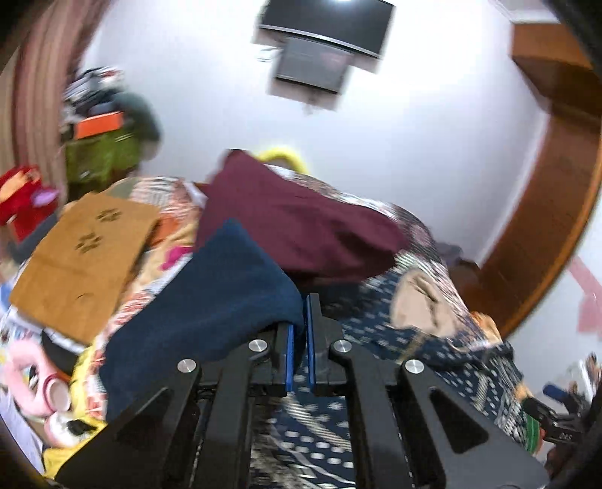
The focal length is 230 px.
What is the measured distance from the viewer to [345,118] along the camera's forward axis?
1.24 meters

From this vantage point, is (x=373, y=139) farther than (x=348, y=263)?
Yes

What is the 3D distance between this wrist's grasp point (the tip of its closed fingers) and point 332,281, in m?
0.15

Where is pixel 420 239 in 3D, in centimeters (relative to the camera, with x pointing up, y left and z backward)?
(1.4, -43.0, -76.8)

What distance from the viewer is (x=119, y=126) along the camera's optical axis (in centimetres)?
84.9

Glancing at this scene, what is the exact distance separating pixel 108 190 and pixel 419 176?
1.82m

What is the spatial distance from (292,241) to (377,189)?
1420mm

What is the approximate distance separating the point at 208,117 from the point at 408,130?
127.2 centimetres

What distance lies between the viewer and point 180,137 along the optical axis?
1.24 meters

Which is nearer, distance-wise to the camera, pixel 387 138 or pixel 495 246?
pixel 387 138

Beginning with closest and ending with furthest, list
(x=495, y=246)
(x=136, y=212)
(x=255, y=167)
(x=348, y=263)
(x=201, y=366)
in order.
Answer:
(x=201, y=366) → (x=348, y=263) → (x=255, y=167) → (x=136, y=212) → (x=495, y=246)

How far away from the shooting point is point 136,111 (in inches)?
35.91

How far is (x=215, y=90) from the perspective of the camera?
3.588 feet

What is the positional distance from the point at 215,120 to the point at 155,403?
4.889 ft

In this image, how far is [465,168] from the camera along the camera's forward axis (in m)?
1.39

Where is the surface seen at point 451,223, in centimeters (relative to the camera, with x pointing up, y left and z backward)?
(16.4, -126.9, -167.3)

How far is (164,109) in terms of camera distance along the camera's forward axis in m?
1.11

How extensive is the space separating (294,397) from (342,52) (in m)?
1.44

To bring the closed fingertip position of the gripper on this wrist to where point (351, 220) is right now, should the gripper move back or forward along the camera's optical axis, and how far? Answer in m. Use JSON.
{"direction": "forward", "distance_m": 0.160}

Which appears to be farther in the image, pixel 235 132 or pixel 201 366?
pixel 235 132

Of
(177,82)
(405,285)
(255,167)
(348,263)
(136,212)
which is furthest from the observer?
(177,82)

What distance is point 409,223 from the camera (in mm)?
780

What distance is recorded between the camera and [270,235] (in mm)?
243

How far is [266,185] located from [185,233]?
1.047 feet

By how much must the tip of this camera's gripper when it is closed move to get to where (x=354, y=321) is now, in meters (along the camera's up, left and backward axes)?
(-0.097, -0.089, -0.234)

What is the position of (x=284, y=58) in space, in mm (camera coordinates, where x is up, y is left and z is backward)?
(1000, 98, -959)

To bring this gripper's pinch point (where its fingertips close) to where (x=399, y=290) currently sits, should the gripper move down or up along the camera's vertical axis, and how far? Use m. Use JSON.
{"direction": "down", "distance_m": 0.065}
